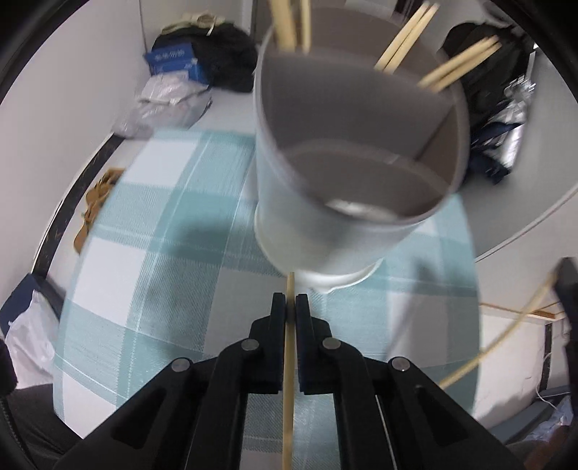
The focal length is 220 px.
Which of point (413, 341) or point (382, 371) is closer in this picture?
point (382, 371)

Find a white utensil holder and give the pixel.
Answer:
(347, 203)

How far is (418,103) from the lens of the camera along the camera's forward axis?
119 millimetres

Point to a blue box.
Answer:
[173,62]

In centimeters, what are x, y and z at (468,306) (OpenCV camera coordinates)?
(20.6, 6.8, 18.6)

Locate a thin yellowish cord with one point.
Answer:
(510,331)

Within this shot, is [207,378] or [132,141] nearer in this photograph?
[207,378]

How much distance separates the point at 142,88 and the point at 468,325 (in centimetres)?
138.3

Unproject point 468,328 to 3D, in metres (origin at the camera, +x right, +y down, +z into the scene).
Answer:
(0.199, 0.090, 0.174)

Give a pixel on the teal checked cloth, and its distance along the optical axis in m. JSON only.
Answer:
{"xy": [152, 231], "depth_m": 0.174}

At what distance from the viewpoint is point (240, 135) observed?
24.5 centimetres

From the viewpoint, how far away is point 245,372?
0.07 metres

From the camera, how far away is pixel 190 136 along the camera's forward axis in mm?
234

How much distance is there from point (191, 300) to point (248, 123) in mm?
963

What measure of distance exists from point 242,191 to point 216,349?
0.471ft

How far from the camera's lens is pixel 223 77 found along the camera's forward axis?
0.91m

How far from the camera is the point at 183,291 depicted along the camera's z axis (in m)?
0.16

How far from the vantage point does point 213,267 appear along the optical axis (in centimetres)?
17.2

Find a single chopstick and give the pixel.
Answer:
(288, 380)

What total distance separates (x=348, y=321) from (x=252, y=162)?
18.4cm

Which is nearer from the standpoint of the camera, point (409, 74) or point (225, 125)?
point (409, 74)

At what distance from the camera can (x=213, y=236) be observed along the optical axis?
0.18 meters
